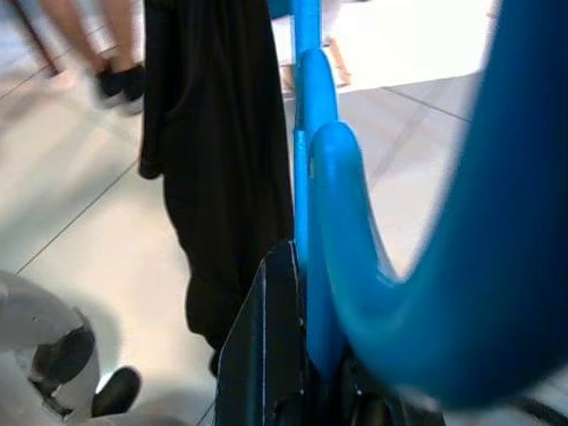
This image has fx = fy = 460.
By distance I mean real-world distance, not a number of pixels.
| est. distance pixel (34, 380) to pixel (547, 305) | 678 millimetres |
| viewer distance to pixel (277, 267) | 80 millimetres |
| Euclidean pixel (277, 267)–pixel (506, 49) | 52 millimetres |
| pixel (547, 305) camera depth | 41 millimetres |
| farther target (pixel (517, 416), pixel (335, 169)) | pixel (517, 416) |
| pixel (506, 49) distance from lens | 38 millimetres |
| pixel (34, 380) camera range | 587 millimetres |
